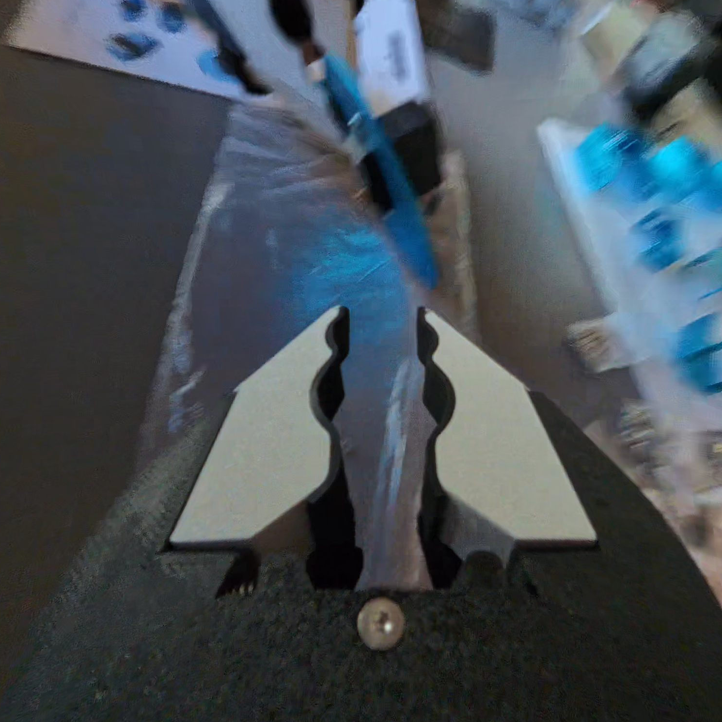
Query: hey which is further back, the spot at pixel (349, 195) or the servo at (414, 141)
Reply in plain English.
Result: In this photo, of the spot at pixel (349, 195) and the servo at (414, 141), the more distant one is the spot at pixel (349, 195).
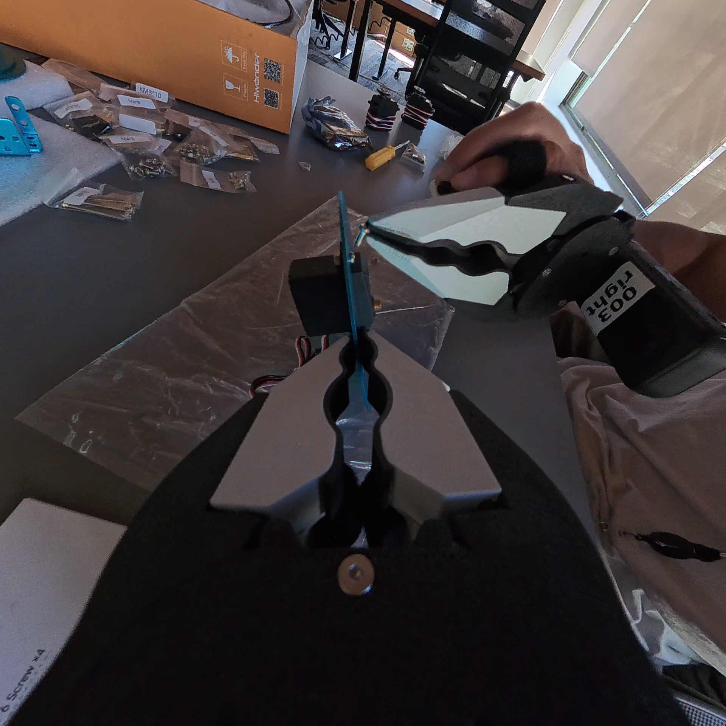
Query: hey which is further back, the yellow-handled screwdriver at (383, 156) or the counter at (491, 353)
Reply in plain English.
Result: In this photo, of the yellow-handled screwdriver at (383, 156) and the counter at (491, 353), the more distant one is the yellow-handled screwdriver.
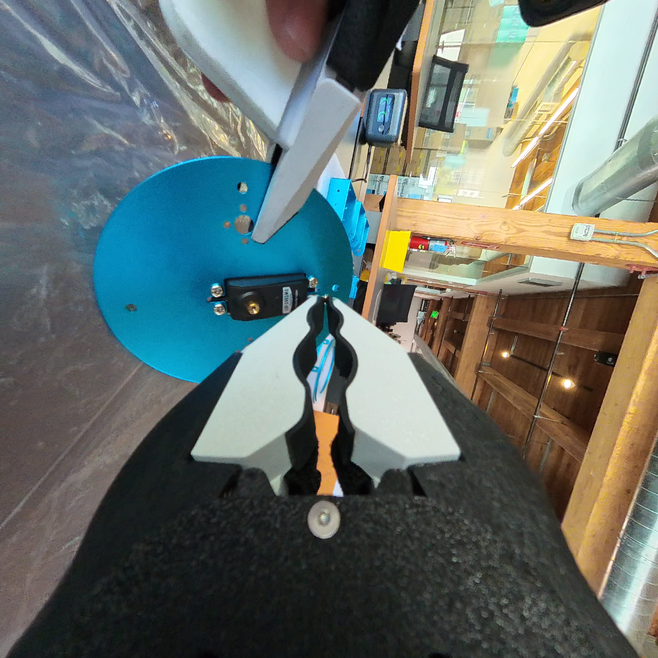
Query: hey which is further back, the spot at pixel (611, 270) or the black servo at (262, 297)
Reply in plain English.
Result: In this photo, of the spot at pixel (611, 270) and the black servo at (262, 297), the more distant one is the spot at pixel (611, 270).
